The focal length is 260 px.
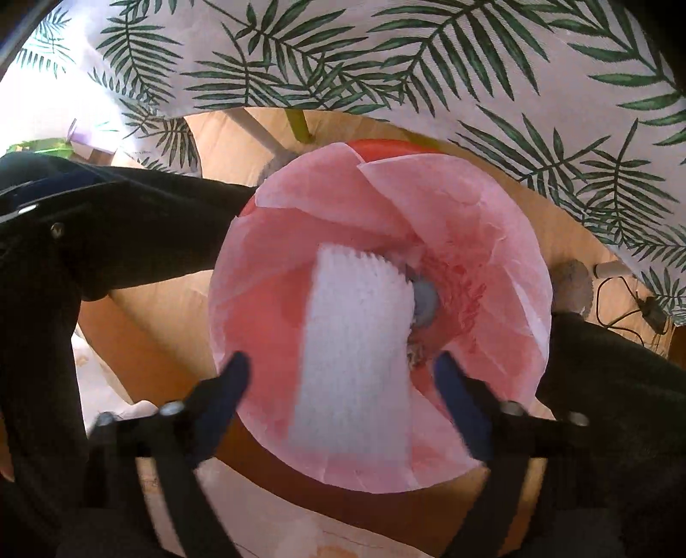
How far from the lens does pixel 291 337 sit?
1.091 ft

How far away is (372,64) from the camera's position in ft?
0.336

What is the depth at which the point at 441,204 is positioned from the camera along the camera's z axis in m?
0.221

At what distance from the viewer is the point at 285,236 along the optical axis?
0.882ft

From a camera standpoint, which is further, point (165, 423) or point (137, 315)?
point (137, 315)

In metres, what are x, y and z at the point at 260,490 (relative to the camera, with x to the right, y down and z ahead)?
(-0.098, 0.256, 0.247)

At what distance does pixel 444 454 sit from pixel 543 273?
6.72 inches

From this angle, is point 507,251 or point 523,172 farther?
point 507,251

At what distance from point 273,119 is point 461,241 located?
55.5 cm

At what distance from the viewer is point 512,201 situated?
0.166 meters

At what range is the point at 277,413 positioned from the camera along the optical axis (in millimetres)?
246

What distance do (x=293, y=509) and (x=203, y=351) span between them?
48.0cm

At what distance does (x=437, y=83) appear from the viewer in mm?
99

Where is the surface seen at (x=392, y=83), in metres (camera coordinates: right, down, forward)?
(0.030, -0.112, 0.114)

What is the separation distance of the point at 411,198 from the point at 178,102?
9.18 inches

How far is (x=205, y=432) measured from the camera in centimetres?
6.6

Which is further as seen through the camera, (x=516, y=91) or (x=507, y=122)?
(x=507, y=122)
